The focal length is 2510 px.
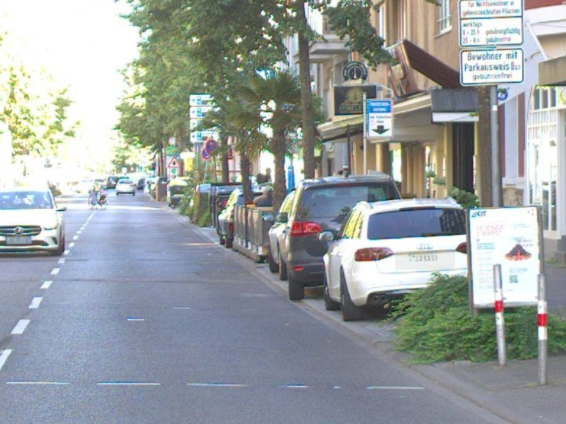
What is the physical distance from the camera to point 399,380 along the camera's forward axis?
21.5 metres

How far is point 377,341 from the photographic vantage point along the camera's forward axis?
27198mm

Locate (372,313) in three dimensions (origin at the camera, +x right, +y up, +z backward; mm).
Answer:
(1052, -1198, -29658)

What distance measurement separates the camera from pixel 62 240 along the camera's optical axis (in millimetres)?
55548

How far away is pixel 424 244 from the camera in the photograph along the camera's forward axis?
28937 millimetres

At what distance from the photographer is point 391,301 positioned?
95.4 feet

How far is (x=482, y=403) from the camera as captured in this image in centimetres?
1954

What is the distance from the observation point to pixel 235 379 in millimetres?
21118

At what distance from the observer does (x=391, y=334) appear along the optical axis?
91.6 feet

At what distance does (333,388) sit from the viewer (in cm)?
2052
